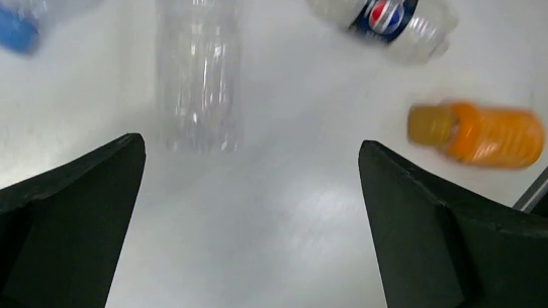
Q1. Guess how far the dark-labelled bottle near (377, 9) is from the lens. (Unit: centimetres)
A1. Approximately 32.8 centimetres.

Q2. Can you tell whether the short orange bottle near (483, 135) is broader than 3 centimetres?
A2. Yep.

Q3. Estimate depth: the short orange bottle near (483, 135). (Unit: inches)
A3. Approximately 13.9 inches.

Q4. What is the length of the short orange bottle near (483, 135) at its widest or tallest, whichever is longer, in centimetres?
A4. Approximately 12.7 centimetres.

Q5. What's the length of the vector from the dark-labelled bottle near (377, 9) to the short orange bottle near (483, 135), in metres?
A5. Approximately 0.150 metres.

